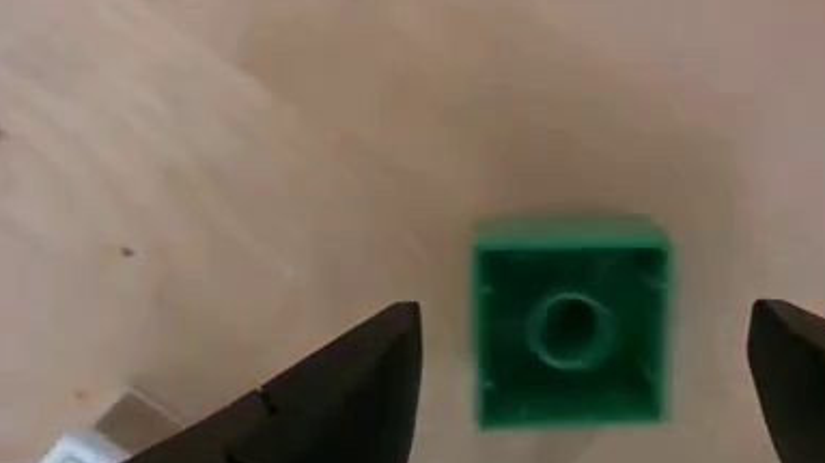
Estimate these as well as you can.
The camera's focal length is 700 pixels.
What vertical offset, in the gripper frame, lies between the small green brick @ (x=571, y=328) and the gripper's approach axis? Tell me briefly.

Nudge it 0.8 cm down.

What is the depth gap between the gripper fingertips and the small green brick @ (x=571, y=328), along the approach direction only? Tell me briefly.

Around 1.4 cm to go.

